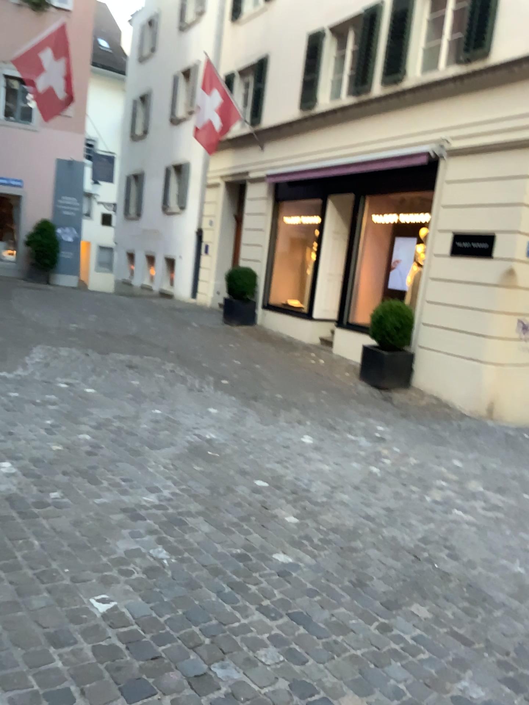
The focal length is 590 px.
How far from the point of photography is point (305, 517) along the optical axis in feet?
11.6

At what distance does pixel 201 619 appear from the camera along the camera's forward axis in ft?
7.38

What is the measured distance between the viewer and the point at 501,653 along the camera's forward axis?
8.14 ft

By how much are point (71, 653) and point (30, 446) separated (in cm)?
207

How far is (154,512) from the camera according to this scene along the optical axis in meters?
3.16

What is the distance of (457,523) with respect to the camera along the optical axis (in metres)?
3.97

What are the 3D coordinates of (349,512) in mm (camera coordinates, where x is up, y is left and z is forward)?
(-1075, -554, 3789)

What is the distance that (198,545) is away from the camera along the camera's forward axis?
2881 millimetres

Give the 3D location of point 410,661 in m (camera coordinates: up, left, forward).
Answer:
(-1.22, -0.57, 2.28)

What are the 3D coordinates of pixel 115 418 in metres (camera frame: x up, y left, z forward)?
(-0.60, 1.20, 4.80)

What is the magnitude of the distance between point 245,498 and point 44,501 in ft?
3.99

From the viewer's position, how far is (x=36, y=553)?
2.48 meters

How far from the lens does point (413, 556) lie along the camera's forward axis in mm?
3283

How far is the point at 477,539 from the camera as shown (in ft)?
12.3

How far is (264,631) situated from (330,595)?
0.49 m

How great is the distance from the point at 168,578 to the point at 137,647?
48 centimetres
